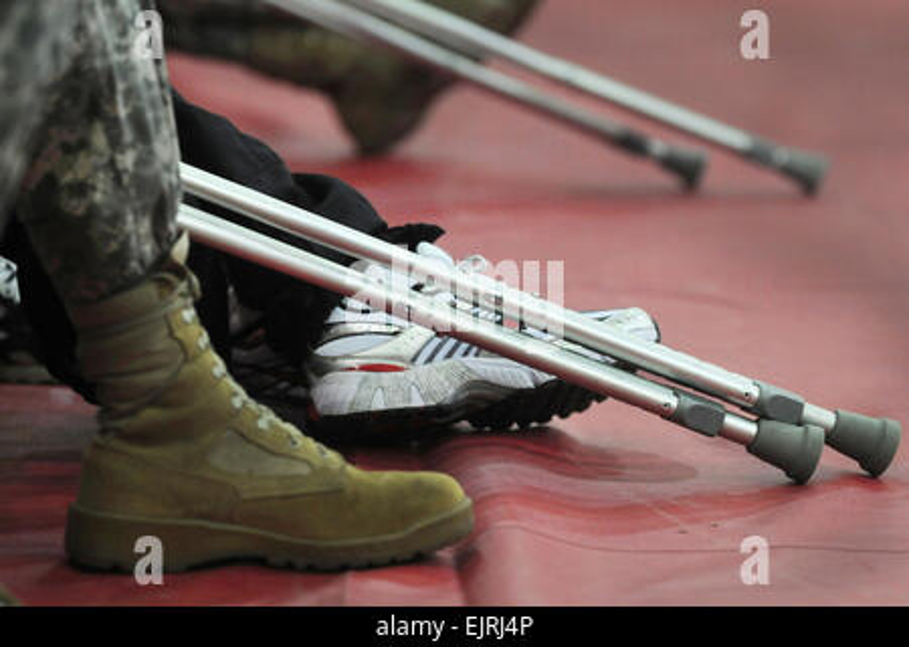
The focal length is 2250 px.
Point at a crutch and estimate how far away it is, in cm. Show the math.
Pixel: (683, 407)
Opposite edges: (186, 189), (889, 461)
Size in pixels = sqrt((889 - 186)^2 + (461 - 189)^2) = 754 px
Physical size ≈ 61.5 cm
Depth = focal length * physical size / size in pixels = 2250 * 61.5 / 754 = 183.5 cm
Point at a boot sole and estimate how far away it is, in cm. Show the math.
Pixel: (247, 544)
Opposite edges: (65, 540), (469, 532)
Size in pixels = sqrt((469 - 65)^2 + (540 - 532)^2) = 404 px
Physical size ≈ 29.3 cm
Depth = focal length * physical size / size in pixels = 2250 * 29.3 / 404 = 163.2 cm
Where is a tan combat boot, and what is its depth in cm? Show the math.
Pixel: (225, 457)
Opposite edges: (83, 368), (431, 550)
Size in pixels = sqrt((431 - 83)^2 + (550 - 368)^2) = 393 px
Physical size ≈ 28.3 cm
Depth = focal length * physical size / size in pixels = 2250 * 28.3 / 393 = 162.0 cm
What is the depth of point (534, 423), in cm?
199.2
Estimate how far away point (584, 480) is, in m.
1.875
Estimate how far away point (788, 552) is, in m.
1.724
